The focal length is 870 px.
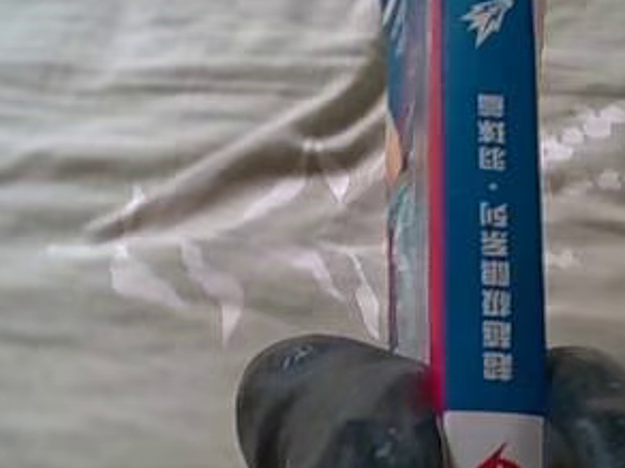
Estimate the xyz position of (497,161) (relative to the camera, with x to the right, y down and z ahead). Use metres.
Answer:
(0.020, -0.008, 0.092)

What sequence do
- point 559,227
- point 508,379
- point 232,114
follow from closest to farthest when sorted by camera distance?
point 508,379, point 559,227, point 232,114

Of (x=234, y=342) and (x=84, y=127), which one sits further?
(x=84, y=127)

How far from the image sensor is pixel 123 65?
1.514 ft

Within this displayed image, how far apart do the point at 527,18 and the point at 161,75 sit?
0.368 metres

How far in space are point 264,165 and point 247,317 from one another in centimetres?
7.9

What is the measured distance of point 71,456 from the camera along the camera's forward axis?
341mm

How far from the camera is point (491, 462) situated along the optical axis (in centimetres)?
7.8

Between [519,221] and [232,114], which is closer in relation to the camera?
[519,221]

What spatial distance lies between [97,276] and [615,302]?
0.725 feet

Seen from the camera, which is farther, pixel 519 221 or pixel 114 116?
pixel 114 116

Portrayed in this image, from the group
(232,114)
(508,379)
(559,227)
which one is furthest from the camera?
(232,114)

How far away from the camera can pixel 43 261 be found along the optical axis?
402 millimetres

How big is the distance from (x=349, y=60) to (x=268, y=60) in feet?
0.135

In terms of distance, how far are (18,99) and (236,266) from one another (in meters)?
0.165

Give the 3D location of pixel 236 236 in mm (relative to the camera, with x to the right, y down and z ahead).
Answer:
(-33, 2, 384)

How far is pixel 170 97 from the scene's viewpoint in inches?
17.37

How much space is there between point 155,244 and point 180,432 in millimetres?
93

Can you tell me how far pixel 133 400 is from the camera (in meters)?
0.349

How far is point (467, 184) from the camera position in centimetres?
9.1

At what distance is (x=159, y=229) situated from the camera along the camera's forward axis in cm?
39.7

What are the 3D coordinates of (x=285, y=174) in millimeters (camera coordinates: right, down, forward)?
(-12, -26, 398)

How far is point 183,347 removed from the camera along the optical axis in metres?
0.358
